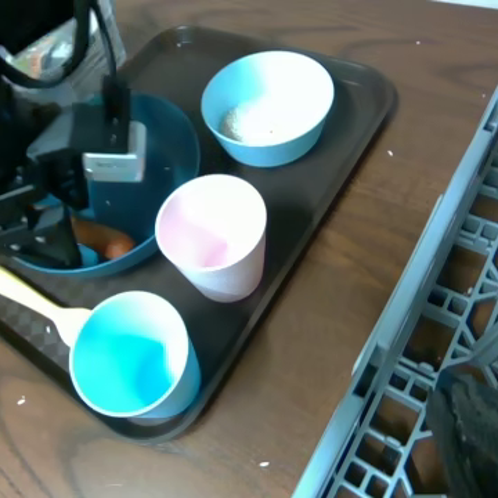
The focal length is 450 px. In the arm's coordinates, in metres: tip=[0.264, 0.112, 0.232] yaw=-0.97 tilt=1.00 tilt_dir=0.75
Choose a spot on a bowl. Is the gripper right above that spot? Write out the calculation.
Bowl: pixel (267, 97)
Where the gripper would land: (285, 488)
Error right in the picture ≈ 0.016 m (as if seen from straight overhead; perspective puts the point's pixel left of the landing spot)
Error up in the picture ≈ 0.343 m
Picture right, in the arm's axes = (cos(yaw), sin(yaw)) = (cos(-0.97), sin(-0.97)) = (0.565, -0.825)
Picture up, in the arm's axes = (-sin(yaw), cos(yaw)) = (0.825, 0.565)
Move = error right × picture right + error up × picture up = 0.016 × (0.565, -0.825) + 0.343 × (0.825, 0.565) = (0.292, 0.181) m
Goal = tip + move = (0.264, 0.112) + (0.292, 0.181) = (0.556, 0.293) m
Distance to move = √(0.292² + 0.181²) = 0.344 m
Lined up (within 0.02 m)? 0.344 ≥ 0.02, so no
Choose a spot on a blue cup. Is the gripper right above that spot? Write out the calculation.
Blue cup: pixel (136, 374)
Where the gripper would land: (285, 488)
Error right in the picture ≈ -0.102 m
Error up in the picture ≈ 0.075 m
Picture right, in the arm's axes = (cos(yaw), sin(yaw)) = (cos(-0.97), sin(-0.97)) = (0.565, -0.825)
Picture up, in the arm's axes = (-sin(yaw), cos(yaw)) = (0.825, 0.565)
Move = error right × picture right + error up × picture up = -0.102 × (0.565, -0.825) + 0.075 × (0.825, 0.565) = (0.004, 0.127) m
Goal = tip + move = (0.264, 0.112) + (0.004, 0.127) = (0.268, 0.239) m
Distance to move = √(0.004² + 0.127²) = 0.127 m
Lined up (within 0.02 m)? 0.127 ≥ 0.02, so no
